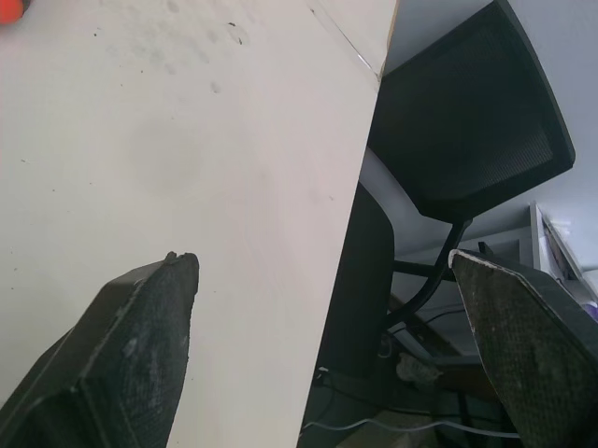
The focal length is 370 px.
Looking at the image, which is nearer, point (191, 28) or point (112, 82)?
point (112, 82)

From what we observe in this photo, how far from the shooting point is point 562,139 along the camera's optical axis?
75.9 centimetres

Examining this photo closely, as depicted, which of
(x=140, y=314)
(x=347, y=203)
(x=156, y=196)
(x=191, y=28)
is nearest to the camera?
(x=140, y=314)

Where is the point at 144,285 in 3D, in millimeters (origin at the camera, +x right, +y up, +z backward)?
(-30, -12, -70)

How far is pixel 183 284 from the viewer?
9.1 centimetres

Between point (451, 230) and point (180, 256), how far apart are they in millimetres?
942

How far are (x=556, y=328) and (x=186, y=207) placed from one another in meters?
0.154

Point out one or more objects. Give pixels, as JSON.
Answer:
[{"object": "black chair", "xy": [467, 111]}]

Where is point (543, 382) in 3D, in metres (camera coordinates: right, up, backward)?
(0.044, -0.029, -0.065)

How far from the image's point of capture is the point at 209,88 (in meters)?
0.213

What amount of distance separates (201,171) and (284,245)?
63 mm

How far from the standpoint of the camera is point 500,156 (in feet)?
2.641

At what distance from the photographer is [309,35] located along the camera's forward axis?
30.7 cm

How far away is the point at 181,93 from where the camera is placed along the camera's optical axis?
0.198 m

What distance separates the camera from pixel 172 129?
18.7 centimetres

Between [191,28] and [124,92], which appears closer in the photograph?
[124,92]

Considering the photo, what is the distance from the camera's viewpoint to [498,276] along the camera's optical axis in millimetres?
79
